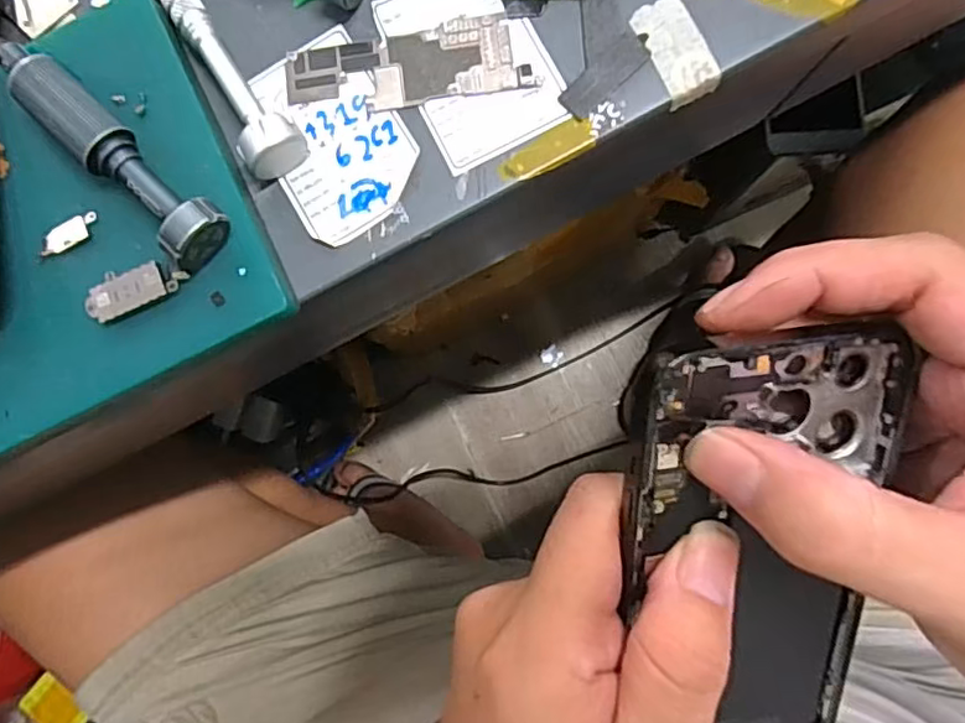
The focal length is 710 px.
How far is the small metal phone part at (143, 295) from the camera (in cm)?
19.0
